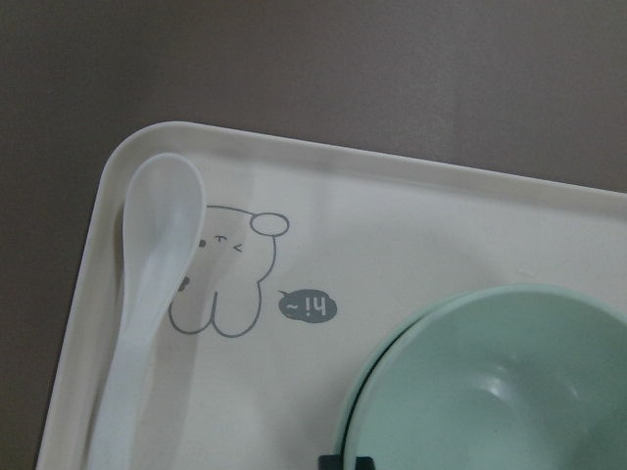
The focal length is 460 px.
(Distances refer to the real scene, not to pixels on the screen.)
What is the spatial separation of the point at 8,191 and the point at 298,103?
0.149 m

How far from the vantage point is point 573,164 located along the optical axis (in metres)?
0.263

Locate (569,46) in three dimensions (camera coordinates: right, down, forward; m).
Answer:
(0.158, -0.118, 0.280)

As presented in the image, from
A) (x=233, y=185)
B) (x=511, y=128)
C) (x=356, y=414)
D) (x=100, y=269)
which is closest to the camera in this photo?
(x=356, y=414)

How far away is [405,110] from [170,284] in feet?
0.511

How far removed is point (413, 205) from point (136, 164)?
0.142m

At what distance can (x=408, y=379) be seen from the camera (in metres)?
0.199

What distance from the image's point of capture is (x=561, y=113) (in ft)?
0.883

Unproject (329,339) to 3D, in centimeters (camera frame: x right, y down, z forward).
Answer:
(0.8, 5.0, 22.3)

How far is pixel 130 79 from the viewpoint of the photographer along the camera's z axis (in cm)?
23.6

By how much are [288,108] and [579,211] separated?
172 mm

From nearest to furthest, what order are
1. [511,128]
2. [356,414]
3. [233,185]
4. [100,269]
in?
1. [356,414]
2. [100,269]
3. [233,185]
4. [511,128]

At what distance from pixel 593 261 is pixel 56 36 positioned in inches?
12.24

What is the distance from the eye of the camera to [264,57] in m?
0.249

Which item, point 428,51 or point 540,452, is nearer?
point 540,452

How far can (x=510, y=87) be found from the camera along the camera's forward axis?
268mm

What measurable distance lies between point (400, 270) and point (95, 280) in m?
0.147

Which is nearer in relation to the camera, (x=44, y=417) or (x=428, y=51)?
(x=44, y=417)

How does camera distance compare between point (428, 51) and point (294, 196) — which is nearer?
point (294, 196)

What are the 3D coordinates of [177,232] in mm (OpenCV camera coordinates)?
(-63, -2, 212)

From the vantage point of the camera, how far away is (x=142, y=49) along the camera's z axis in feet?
0.788

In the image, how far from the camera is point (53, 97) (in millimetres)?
229

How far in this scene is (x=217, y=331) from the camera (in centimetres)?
21.6
